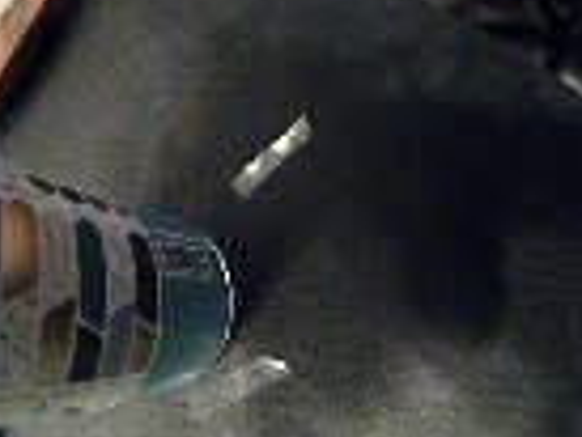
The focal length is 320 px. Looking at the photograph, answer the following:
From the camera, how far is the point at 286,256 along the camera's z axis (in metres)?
0.122

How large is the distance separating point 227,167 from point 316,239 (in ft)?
0.174

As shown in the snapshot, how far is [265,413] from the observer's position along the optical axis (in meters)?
0.113

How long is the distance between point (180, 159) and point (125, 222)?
71mm

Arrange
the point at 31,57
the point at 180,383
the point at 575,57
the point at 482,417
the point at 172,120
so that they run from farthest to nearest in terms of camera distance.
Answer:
the point at 575,57 → the point at 31,57 → the point at 172,120 → the point at 180,383 → the point at 482,417

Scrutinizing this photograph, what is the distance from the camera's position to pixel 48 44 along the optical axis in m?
0.273

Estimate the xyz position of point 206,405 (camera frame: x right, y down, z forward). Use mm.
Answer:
(-34, 77, 119)

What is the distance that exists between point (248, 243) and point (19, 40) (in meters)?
0.314

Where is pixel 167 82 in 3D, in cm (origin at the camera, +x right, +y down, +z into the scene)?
(-7.4, -7.8, 16.9)

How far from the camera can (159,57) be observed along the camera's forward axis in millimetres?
178

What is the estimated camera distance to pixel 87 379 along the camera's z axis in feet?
0.204

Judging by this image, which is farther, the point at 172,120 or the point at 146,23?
the point at 146,23

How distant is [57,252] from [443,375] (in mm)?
113

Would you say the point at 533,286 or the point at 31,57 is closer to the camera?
the point at 533,286

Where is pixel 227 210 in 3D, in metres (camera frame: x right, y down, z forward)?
(-0.027, -0.003, 0.136)

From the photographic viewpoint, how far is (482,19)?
796 mm

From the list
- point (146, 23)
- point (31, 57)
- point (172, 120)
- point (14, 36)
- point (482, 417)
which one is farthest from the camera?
point (14, 36)

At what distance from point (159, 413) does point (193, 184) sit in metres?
0.107

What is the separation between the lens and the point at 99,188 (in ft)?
0.564

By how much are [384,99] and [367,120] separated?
1.2 cm

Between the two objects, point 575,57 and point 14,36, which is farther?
point 575,57

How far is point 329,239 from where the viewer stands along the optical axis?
0.117 m

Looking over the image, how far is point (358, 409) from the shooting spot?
0.333 ft
